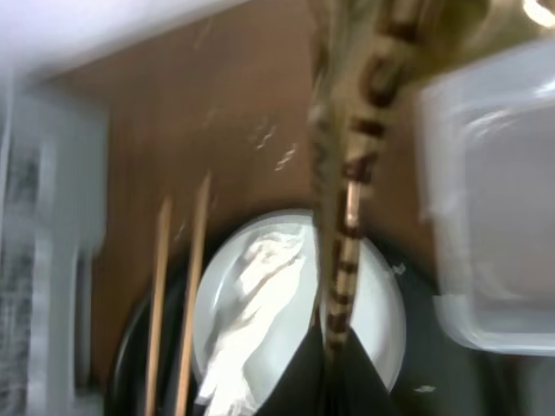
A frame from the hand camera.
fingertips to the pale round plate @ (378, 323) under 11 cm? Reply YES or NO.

NO

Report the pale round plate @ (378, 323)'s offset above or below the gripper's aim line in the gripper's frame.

down: 14.0 cm

